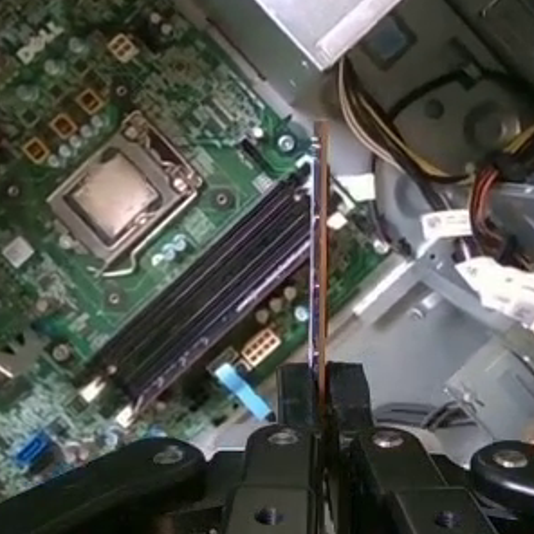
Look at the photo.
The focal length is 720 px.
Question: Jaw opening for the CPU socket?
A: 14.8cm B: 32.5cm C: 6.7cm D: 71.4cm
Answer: C

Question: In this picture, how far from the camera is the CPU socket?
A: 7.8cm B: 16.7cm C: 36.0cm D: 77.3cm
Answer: C

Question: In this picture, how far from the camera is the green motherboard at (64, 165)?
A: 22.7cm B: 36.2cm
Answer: B

